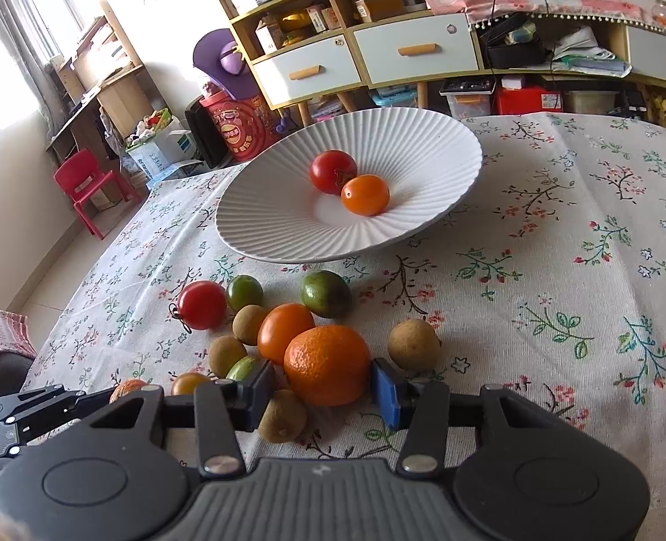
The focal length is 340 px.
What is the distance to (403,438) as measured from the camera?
0.440ft

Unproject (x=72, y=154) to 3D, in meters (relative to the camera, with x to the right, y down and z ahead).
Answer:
(-1.767, -0.835, 1.689)

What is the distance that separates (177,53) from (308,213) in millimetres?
1647

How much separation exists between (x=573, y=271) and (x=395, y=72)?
101.0cm

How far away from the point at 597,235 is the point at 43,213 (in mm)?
2722

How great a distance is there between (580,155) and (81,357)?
1.682ft

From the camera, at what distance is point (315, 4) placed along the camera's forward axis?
95.1cm

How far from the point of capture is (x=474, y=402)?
0.256ft

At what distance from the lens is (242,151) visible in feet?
4.510

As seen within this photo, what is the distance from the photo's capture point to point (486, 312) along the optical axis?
0.163 meters

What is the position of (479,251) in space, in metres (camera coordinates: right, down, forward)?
(0.091, -0.012, 0.194)

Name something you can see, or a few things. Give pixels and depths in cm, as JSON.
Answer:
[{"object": "ribbed white bowl", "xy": [278, 226], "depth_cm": 25.0}]

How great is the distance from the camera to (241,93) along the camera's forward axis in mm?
1173

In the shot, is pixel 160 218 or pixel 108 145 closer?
pixel 160 218

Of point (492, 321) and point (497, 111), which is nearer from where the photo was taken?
point (492, 321)

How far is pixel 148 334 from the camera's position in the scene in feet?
0.842

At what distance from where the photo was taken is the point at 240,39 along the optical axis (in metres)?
0.966

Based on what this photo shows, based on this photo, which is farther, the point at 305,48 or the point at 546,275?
the point at 305,48
